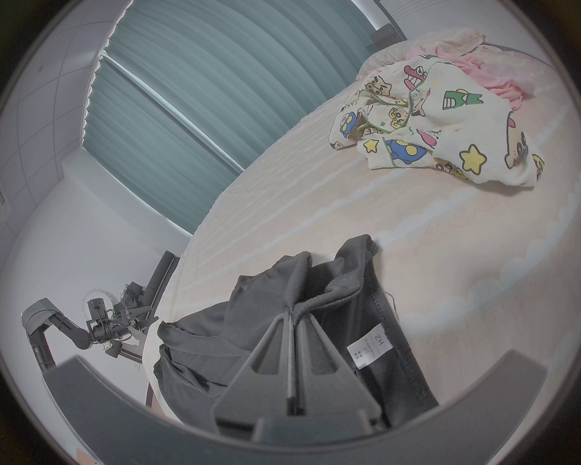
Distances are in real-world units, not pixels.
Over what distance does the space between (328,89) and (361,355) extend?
1615 mm

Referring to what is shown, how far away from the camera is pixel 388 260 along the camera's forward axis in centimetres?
11.8

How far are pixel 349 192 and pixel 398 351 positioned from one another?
18.4 cm

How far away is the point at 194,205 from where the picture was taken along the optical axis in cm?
197.7

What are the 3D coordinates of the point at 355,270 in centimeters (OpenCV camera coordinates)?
(5.1, 2.9, 11.5)

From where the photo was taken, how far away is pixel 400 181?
14.9 cm

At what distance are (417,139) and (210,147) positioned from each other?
178.2 centimetres

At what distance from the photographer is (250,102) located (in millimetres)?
1111

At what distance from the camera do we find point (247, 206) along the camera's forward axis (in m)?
0.501

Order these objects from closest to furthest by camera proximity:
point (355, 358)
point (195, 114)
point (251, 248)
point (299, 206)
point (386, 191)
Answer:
point (355, 358)
point (386, 191)
point (299, 206)
point (251, 248)
point (195, 114)

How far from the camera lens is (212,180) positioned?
169.6 cm

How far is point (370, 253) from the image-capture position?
0.124 metres

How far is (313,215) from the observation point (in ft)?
0.738

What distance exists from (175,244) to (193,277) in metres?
2.199

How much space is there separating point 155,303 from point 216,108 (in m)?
2.291

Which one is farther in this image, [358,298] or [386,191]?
[386,191]

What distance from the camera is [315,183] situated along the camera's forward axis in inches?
10.89

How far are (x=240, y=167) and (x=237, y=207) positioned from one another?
1.193 m

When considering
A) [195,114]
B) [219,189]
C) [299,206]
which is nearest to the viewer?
[299,206]

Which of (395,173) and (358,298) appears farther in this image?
(395,173)

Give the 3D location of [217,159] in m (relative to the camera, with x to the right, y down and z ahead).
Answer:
(-0.789, -0.793, 1.504)

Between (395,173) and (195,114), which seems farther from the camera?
(195,114)

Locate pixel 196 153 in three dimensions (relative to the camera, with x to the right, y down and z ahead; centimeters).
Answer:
(-102.4, -86.3, 144.5)
